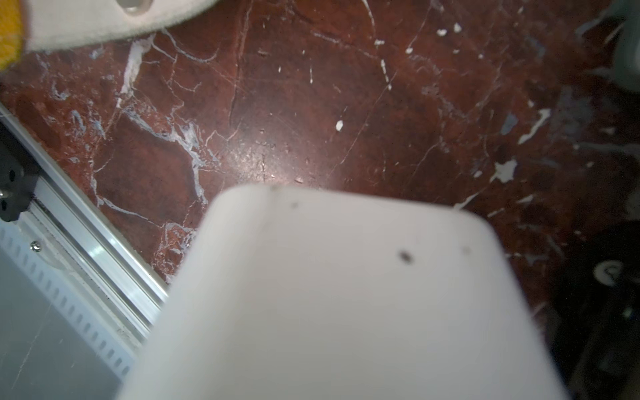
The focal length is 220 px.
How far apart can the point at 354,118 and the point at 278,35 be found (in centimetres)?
5.8

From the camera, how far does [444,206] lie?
11.9 cm

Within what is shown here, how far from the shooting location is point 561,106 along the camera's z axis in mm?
98

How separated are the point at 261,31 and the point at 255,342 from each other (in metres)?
0.14

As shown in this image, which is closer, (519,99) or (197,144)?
(519,99)

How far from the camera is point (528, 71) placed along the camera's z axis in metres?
0.10

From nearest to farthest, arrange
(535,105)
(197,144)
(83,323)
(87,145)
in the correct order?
(535,105) → (197,144) → (87,145) → (83,323)

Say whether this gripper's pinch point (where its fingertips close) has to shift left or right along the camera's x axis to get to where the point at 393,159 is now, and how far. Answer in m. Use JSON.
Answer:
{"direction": "right", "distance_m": 0.043}

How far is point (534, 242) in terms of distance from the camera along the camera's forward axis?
0.366 feet

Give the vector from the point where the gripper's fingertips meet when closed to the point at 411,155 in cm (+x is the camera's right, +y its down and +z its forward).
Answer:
(5.1, -7.3, 2.2)

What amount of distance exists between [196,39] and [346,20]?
8.8 centimetres

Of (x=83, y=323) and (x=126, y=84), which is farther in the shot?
(x=83, y=323)

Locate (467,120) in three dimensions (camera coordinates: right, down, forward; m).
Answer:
(0.074, -0.036, 0.108)

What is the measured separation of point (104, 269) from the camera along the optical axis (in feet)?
0.65

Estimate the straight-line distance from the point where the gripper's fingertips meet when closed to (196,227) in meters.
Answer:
0.11

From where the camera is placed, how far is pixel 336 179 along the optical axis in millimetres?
130

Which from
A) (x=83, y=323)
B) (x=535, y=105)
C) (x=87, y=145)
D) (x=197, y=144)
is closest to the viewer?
(x=535, y=105)

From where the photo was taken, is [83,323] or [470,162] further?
[83,323]

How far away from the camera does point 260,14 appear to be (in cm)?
12.1

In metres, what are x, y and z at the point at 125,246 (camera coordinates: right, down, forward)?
(-0.156, 0.035, 0.187)

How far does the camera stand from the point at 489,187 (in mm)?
111

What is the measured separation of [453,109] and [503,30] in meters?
0.03

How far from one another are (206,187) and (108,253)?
0.12 metres

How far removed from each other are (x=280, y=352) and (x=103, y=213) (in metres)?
0.20

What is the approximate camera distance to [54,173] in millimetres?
189

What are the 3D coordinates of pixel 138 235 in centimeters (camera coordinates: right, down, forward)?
(-14.0, 2.6, 18.1)

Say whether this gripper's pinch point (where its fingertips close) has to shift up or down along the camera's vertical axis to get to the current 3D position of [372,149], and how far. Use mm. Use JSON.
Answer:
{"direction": "up", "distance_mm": 76}
